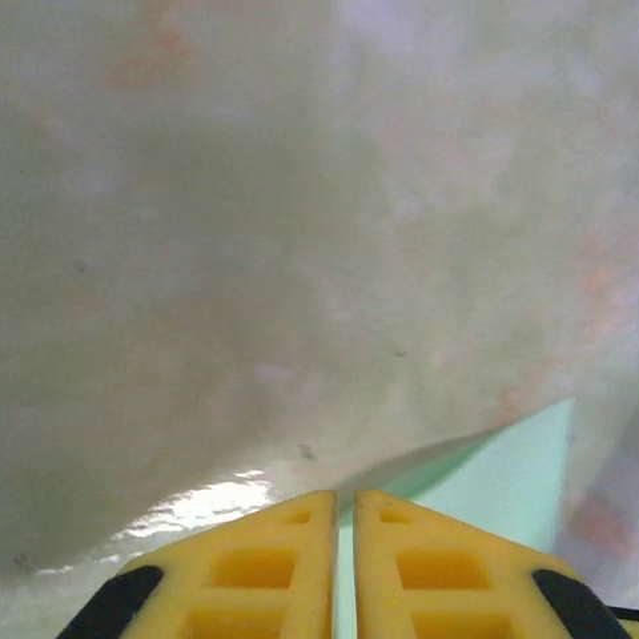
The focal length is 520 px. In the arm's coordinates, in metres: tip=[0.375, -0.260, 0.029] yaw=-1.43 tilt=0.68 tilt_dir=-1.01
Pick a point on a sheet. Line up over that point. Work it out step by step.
Sheet: at (513, 466)
Going straight down, the gripper lands at: (296, 445)
Offset right in the image: about 0.076 m
Offset up in the image: about -0.031 m
Image right, in the arm's axes = (cos(yaw), sin(yaw)) = (cos(-1.43), sin(-1.43)) = (0.140, -0.990)
Image up, in the arm's axes = (-sin(yaw), cos(yaw)) = (0.990, 0.140)
Move = offset right * image right + offset up * image up = 0.076 * (0.140, -0.990) + (-0.031) * (0.990, 0.140) = (-0.020, -0.080) m
Target = tip + move = (0.375, -0.260) + (-0.020, -0.080) = (0.355, -0.340) m
Length of the move = sqrt((-0.020)^2 + (-0.080)^2) = 0.082 m
Lined up already (within 0.02 m)? 0.082 >= 0.02, so no
